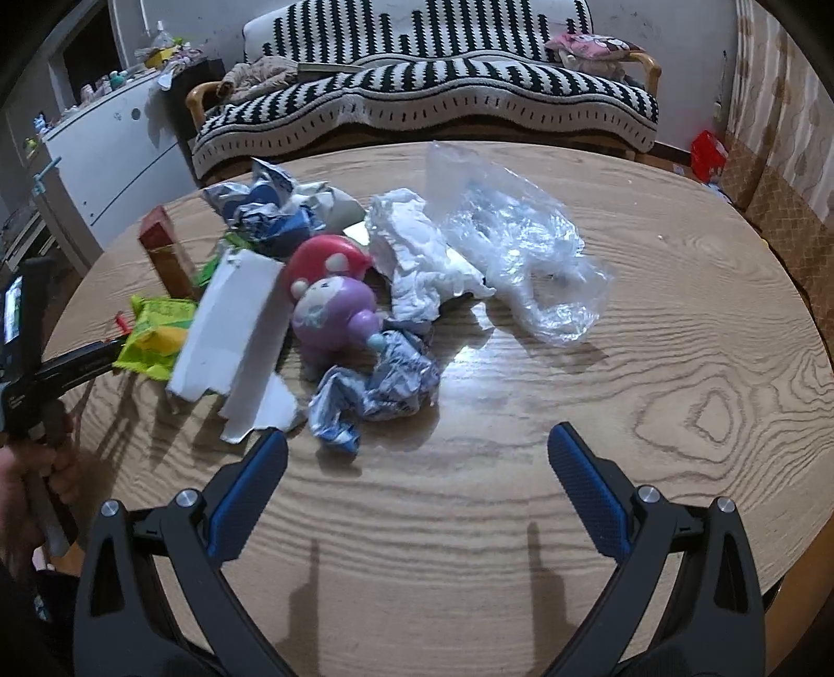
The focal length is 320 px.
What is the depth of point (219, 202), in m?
0.263
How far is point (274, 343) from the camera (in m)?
0.184
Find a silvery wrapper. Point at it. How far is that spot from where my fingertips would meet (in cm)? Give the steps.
Where the fingertips would meet: pixel (421, 429), depth ≈ 12.9 cm
Silvery wrapper: pixel (404, 379), depth ≈ 14.7 cm
Forward = object depth − fingertip depth = 14.7 − 12.9 = 1.8 cm
Right of the fingertips ≈ -0.8 cm
Down from the fingertips ≈ -1.9 cm
Distance = √(forward² + right² + down²) = √(1.8² + (-0.8)² + (-1.9)²) = 2.7 cm
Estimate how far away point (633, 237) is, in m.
0.240
